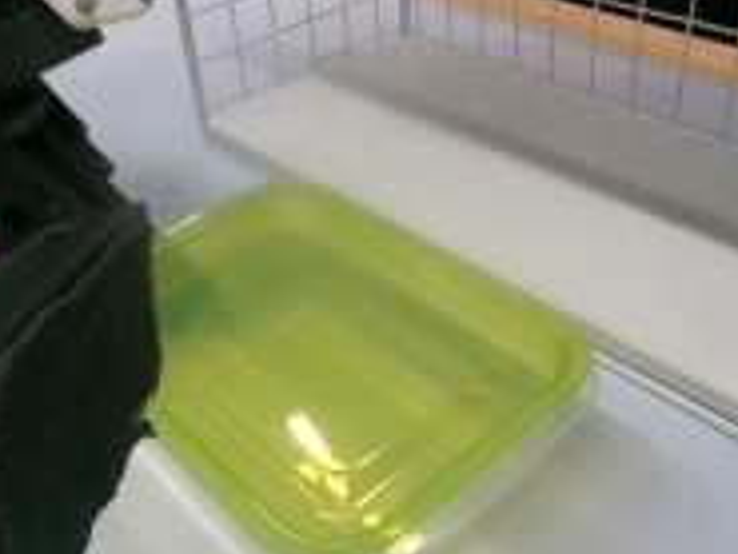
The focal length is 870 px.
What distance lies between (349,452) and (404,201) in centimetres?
13.4

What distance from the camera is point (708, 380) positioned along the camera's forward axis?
0.927 feet

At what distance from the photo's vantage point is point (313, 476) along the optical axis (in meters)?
0.277

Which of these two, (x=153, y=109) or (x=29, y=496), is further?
(x=153, y=109)

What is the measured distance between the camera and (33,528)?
2.66 inches

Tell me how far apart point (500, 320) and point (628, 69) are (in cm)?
27.1

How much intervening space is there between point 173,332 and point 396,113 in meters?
0.187

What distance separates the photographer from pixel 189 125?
0.481m

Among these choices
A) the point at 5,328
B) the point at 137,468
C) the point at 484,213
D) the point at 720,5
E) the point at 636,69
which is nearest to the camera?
the point at 5,328

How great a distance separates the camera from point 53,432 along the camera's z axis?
70 mm

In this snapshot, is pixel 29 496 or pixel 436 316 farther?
pixel 436 316

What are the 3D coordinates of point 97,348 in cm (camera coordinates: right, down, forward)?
(-2.3, 0.6, 7.7)

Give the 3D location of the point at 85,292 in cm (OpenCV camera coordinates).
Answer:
(-2.4, 0.1, 7.4)

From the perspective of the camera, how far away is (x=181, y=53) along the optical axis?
1.844ft

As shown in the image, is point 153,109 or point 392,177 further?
point 153,109

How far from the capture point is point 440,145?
41.8 centimetres

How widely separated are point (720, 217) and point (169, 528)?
0.804 feet

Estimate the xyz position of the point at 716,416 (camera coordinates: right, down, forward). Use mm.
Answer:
(115, 46, 285)

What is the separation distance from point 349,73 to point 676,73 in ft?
0.609

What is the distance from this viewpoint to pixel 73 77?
54.3 centimetres

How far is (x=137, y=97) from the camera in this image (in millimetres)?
514

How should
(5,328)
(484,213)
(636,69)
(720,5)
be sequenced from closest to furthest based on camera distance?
(5,328) → (484,213) → (636,69) → (720,5)

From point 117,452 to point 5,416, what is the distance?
0.022 m
